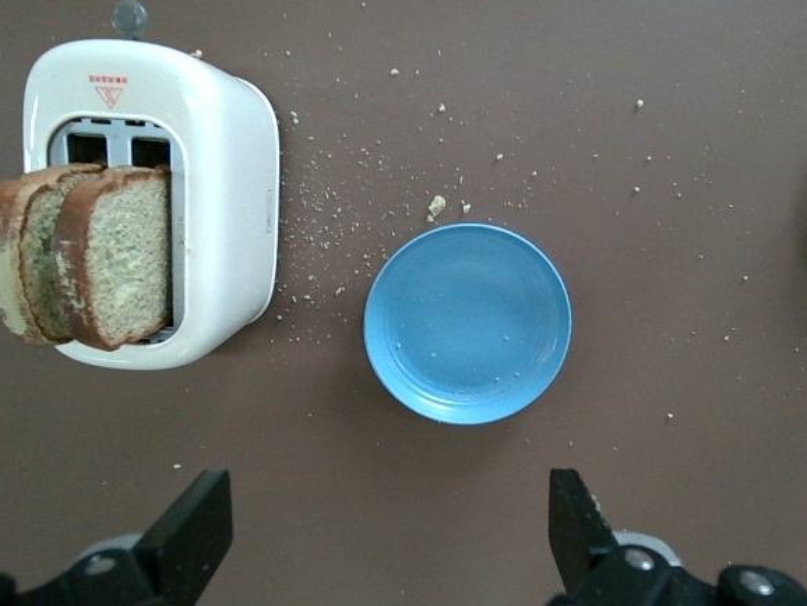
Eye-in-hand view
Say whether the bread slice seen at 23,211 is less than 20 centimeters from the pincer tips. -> no
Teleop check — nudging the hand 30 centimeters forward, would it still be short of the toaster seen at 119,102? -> no
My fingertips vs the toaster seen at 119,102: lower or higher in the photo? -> lower
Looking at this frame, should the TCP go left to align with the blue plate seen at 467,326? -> no
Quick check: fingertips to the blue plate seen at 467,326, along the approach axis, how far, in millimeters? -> 368 millimeters
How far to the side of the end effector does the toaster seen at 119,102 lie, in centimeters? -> 18.5 centimeters left
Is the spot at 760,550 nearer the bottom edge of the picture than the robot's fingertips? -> yes
